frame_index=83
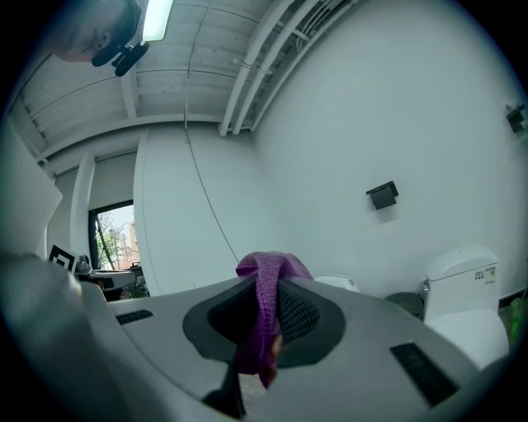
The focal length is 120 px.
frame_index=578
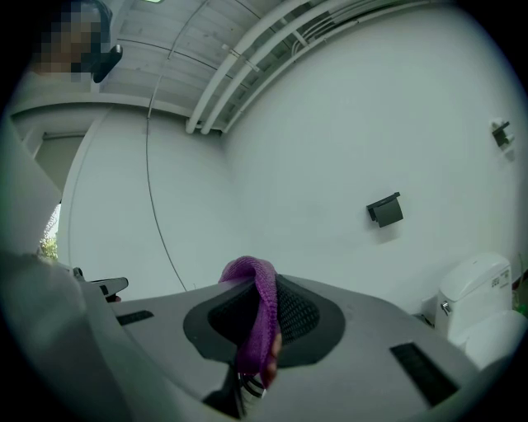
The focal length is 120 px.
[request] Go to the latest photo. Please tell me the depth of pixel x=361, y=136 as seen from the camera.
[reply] 59.5 cm
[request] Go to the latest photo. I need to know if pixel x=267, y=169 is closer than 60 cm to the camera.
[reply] no
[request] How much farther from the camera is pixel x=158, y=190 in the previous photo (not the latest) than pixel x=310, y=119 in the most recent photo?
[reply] 21.9 cm
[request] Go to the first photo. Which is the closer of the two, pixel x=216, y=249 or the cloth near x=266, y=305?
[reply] the cloth near x=266, y=305
